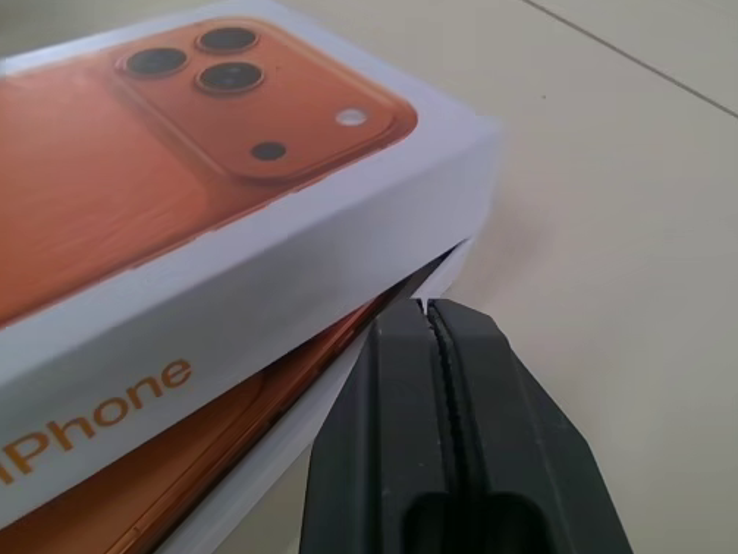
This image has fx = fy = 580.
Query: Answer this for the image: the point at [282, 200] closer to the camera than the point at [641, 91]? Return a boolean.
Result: True
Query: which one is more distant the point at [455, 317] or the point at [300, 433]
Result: The point at [300, 433]
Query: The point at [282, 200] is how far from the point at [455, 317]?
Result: 0.04 m
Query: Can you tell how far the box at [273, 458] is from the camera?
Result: 0.11 m
